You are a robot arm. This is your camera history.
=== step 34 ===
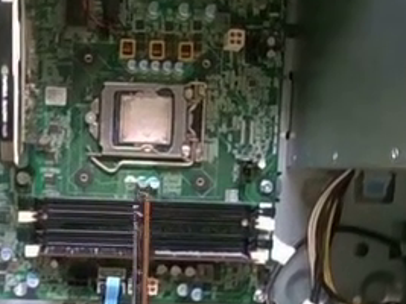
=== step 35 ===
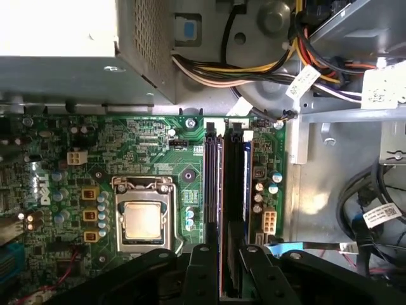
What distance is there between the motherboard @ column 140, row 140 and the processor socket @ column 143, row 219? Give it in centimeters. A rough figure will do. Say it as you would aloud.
Seven centimetres
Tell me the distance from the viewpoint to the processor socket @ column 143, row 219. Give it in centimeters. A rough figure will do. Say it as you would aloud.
Twenty-one centimetres
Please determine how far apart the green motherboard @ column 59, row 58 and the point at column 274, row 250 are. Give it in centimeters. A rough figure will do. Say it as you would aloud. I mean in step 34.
Nineteen centimetres
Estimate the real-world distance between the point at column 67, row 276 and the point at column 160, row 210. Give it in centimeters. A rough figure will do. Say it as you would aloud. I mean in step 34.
Seven centimetres
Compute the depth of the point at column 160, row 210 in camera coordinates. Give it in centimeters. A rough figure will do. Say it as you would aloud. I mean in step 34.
Thirty-eight centimetres
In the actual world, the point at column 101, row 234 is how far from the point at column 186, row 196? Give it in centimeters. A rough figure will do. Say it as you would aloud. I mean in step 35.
Eight centimetres
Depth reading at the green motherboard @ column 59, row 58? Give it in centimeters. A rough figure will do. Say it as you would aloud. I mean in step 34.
Thirty-eight centimetres
